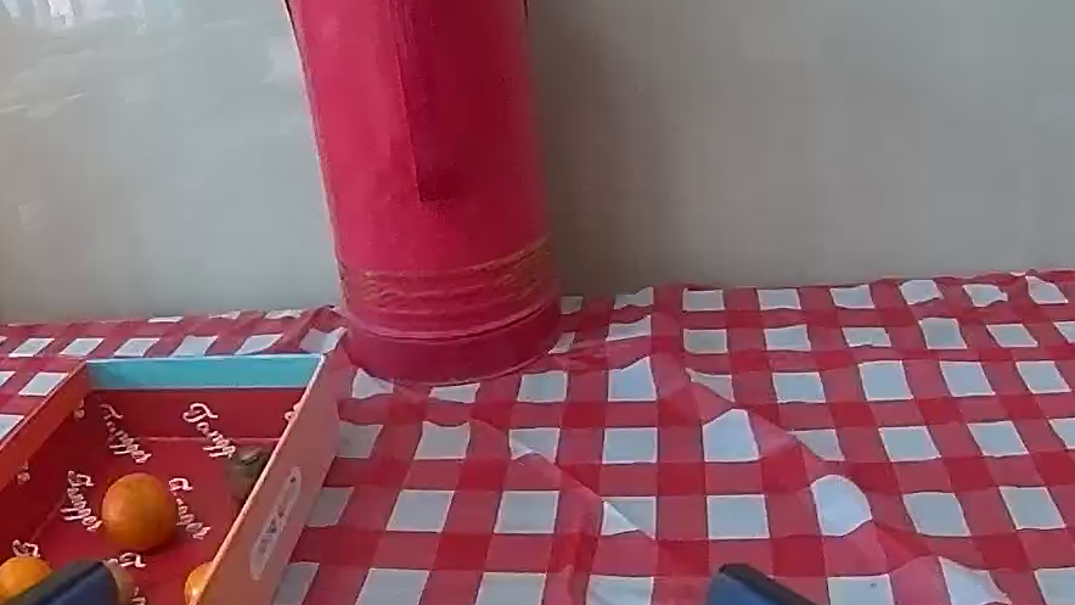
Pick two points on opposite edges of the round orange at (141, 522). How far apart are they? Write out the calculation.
Actual size ≈ 3.9 cm
Edge pixels: (128, 475), (149, 550)
Apparent size = sqrt((149 - 128)^2 + (550 - 475)^2) = 78 px
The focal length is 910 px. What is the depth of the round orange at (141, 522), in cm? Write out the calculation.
Depth = focal length * actual size / apparent size = 910 * 3.9 / 78 = 45.5 cm
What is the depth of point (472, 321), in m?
0.550
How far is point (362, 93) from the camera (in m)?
0.491
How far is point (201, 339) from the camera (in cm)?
67.6
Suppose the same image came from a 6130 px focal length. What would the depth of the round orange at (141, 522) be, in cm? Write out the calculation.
Depth = focal length * actual size / apparent size = 6130 * 3.9 / 78 = 306.5 cm
